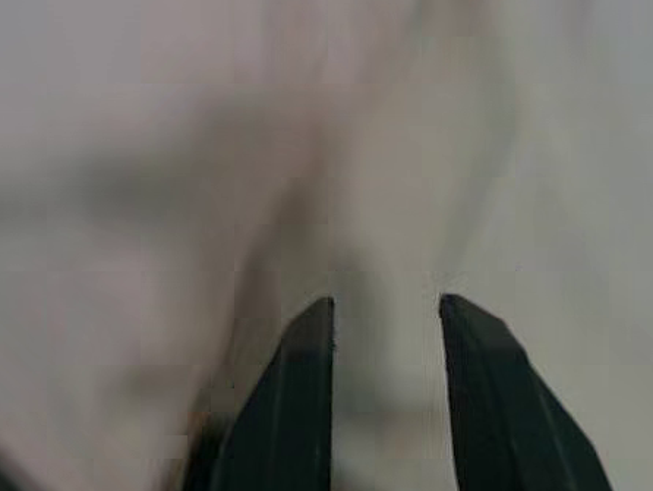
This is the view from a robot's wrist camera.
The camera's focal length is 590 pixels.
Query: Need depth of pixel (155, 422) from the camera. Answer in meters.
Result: 0.174 meters
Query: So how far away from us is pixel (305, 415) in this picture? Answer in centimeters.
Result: 7.7 centimeters
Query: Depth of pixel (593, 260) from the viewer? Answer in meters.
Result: 0.222 meters
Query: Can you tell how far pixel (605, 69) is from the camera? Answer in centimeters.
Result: 24.9 centimeters
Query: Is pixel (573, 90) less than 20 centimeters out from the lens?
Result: no
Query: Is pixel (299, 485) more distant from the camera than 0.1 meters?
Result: no
